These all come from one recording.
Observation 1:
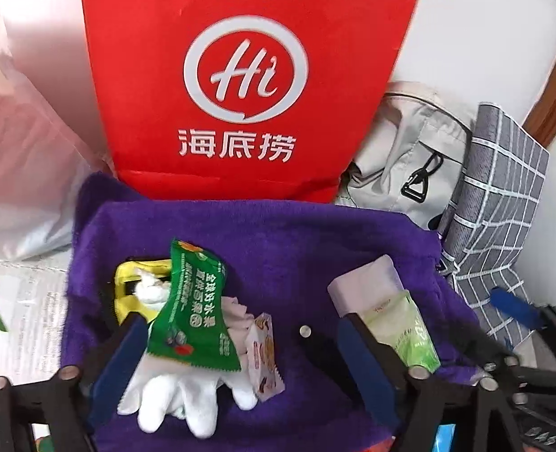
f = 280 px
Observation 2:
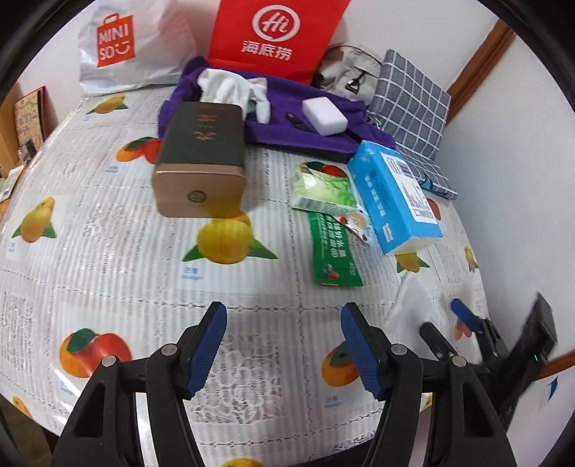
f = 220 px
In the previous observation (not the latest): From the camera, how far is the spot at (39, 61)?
Its depth is about 17.7 cm.
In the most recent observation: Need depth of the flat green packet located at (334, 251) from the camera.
23.4 cm or so.
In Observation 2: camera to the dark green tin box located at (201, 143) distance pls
Close to 16.7 cm.
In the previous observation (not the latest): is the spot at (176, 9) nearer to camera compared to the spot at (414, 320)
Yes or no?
yes
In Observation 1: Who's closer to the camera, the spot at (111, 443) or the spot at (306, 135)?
The spot at (111, 443) sits closer.
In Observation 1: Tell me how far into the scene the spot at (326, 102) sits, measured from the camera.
The camera is 19.7 cm from the spot at (326, 102).
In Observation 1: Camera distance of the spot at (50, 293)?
I'd say 18.5 cm.
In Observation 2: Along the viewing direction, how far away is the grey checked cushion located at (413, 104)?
Looks like 36.2 cm.
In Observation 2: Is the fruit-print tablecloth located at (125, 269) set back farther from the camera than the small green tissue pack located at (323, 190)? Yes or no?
no
